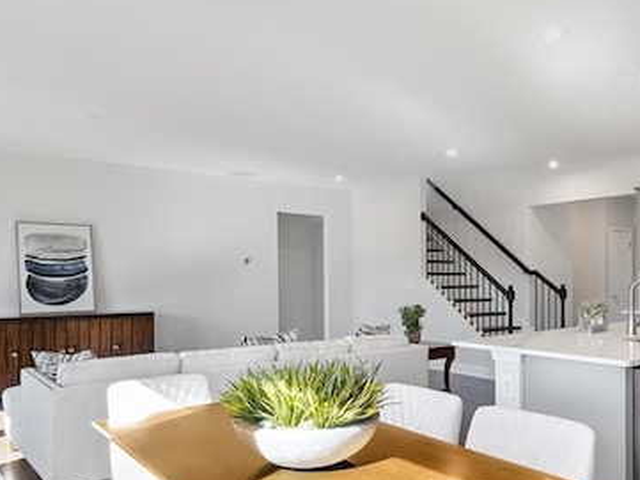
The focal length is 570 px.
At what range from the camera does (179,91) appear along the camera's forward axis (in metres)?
4.39

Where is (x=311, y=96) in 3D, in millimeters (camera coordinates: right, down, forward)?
(-53, -1090, 4460)

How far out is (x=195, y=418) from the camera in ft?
6.87

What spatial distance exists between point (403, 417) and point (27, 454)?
9.08 ft

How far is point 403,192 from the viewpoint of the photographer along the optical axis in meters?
8.31

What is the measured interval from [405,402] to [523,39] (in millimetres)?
2267

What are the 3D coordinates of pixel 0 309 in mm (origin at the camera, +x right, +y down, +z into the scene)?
(-3429, 761, 6450)

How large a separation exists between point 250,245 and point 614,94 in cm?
523

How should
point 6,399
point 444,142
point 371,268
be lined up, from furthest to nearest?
point 371,268 > point 444,142 > point 6,399

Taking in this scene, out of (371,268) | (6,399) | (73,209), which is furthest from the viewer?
(371,268)

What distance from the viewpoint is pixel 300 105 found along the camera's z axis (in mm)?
4686

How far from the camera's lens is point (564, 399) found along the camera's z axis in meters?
2.98

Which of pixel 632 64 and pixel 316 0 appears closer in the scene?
pixel 316 0

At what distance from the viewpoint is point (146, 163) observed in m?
7.20

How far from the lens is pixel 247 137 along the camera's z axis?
18.9 feet

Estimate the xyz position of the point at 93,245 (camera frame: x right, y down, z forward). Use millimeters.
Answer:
(-2668, 75, 7036)

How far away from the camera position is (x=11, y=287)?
6.52 meters

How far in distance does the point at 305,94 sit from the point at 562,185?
4349 mm

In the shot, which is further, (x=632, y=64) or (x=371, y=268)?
(x=371, y=268)

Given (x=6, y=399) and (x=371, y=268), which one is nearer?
(x=6, y=399)

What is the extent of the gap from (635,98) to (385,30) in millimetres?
2308

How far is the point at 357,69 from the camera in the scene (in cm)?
387

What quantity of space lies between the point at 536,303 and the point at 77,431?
621cm
